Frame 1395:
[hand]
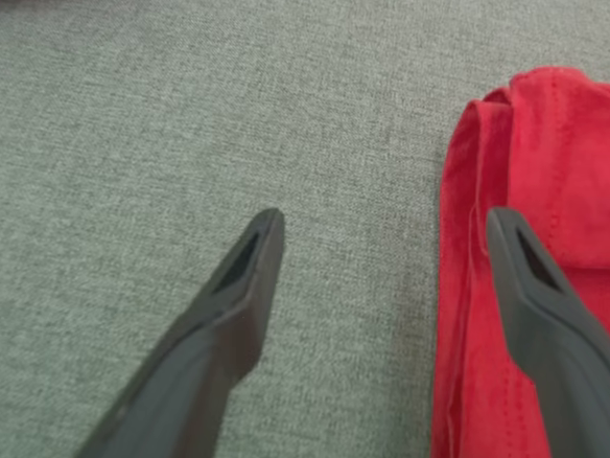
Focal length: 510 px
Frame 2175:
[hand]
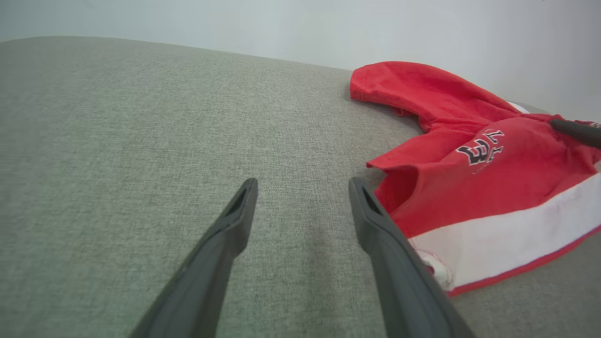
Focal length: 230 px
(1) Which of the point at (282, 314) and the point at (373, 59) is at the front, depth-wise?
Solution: The point at (282, 314) is closer to the camera.
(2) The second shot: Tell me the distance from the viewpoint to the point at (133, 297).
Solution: Around 9.7 centimeters.
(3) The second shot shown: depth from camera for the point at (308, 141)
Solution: That's 18.4 centimeters.
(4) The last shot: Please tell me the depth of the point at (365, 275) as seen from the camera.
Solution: The depth is 12.3 centimeters.
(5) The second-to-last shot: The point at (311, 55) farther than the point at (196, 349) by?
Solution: It's 10.1 centimeters deeper.
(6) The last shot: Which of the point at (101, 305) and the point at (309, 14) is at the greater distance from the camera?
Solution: The more distant is the point at (309, 14).
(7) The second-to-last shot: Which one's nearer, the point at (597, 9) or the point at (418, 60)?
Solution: The point at (418, 60) is closer.
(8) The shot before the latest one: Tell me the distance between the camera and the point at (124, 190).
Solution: 14.6 centimeters, roughly.
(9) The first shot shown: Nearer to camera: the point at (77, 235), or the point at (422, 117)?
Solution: The point at (77, 235) is closer to the camera.
